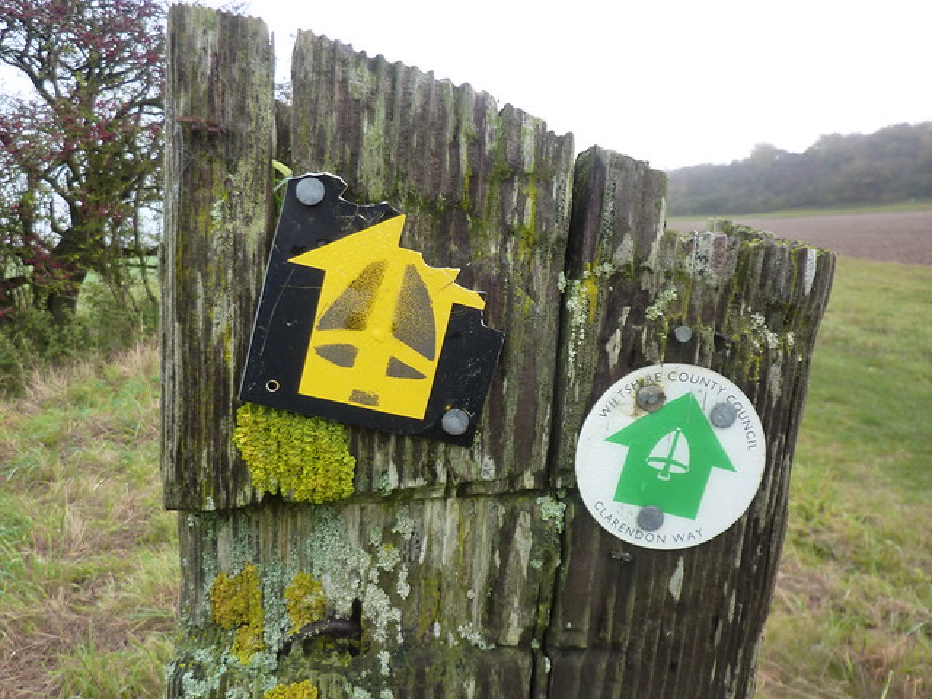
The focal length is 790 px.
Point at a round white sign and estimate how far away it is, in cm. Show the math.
Position in the image: (670, 456)
Opposite edges: (590, 513), (749, 401)
Apparent size = √((749 − 590)² + (513 − 401)²) = 194 px
True size ≈ 7.7 cm
Depth = focal length × true size / apparent size = 790 × 7.7 / 194 = 31.4 cm
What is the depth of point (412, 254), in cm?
27.5
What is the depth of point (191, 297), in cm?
26.6
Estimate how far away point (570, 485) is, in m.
0.309
